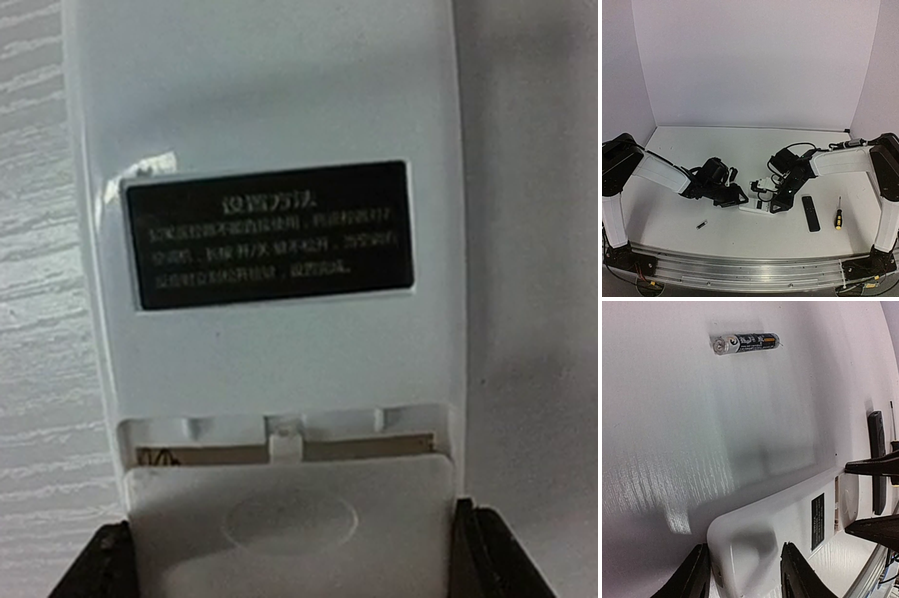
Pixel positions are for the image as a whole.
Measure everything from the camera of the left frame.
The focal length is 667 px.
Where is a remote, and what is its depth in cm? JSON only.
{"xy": [268, 43], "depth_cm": 8.4}
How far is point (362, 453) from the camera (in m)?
0.089
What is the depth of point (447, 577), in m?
0.087
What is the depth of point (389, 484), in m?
0.089
